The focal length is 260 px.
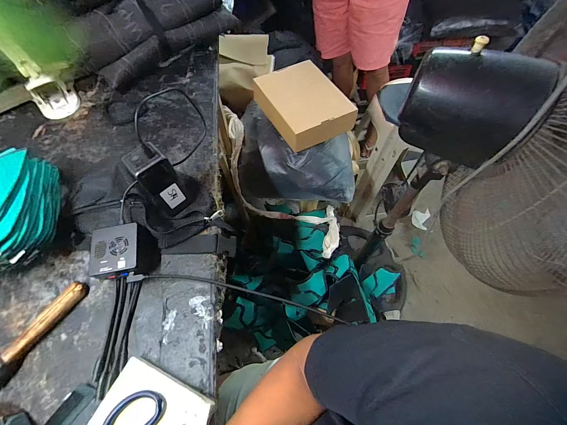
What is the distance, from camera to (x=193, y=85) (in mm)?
674

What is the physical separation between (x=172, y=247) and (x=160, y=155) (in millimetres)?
161

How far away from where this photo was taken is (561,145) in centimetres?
27.0

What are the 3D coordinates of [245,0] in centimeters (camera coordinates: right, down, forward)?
(-16.9, -94.9, 117.7)

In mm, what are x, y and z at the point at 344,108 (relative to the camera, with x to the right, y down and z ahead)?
(168, -289, 729)

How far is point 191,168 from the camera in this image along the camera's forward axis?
1.806ft

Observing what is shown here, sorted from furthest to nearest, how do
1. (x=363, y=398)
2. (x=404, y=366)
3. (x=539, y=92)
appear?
(x=539, y=92)
(x=363, y=398)
(x=404, y=366)

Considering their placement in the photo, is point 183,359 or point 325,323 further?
point 325,323

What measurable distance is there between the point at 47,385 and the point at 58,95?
636mm

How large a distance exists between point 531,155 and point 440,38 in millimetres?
1628

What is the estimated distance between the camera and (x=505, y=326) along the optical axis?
1.157 m

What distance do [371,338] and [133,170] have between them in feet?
1.224

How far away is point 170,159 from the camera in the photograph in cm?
56.2

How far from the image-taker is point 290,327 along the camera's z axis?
33.22 inches

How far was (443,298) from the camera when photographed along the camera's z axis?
112.8 cm

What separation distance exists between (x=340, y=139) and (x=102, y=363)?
778 mm

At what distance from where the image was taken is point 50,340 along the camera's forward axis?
39.8cm

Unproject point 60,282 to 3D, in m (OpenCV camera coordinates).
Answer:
(-0.375, 0.118, 0.442)

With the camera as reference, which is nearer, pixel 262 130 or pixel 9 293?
pixel 9 293

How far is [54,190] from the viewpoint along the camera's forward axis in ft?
1.562

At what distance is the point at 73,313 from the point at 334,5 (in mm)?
1253

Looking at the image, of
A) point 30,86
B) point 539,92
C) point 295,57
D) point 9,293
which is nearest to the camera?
point 539,92

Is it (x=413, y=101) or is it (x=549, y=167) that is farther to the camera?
(x=413, y=101)
